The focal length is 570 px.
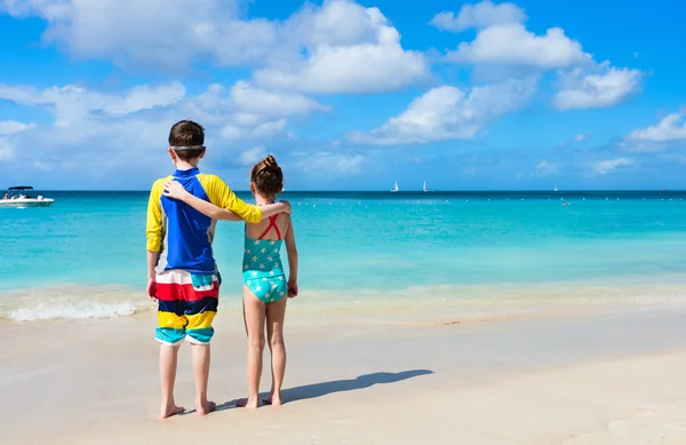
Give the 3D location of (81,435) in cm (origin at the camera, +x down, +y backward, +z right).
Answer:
(144, -387, -177)

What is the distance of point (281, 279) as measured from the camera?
13.8 feet

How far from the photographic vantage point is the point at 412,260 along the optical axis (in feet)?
51.6

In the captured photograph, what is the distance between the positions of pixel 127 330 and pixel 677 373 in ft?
20.4

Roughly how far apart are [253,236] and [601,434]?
106 inches

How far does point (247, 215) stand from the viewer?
3.85m

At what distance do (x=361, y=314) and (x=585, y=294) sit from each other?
4629 millimetres

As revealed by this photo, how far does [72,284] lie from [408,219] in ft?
95.3

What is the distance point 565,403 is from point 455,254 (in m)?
13.0

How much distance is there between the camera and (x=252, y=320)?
418 cm

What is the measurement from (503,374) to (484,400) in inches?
35.0

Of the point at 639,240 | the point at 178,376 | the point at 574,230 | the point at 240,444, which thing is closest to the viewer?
the point at 240,444

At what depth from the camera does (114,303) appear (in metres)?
9.53

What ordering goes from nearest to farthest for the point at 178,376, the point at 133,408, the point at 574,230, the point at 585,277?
the point at 133,408
the point at 178,376
the point at 585,277
the point at 574,230

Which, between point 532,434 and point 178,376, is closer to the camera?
point 532,434

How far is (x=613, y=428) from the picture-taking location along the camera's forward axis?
382 centimetres

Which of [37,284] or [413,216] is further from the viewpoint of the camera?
[413,216]

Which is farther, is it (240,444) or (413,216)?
(413,216)

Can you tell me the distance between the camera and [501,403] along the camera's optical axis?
4.34 m

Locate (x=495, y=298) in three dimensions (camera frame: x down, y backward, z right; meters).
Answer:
(1.37, -10.34, 2.76)

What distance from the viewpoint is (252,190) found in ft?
13.4

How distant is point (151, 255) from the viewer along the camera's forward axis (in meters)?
3.86

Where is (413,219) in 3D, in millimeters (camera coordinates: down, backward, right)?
(-234, -38969, 4794)
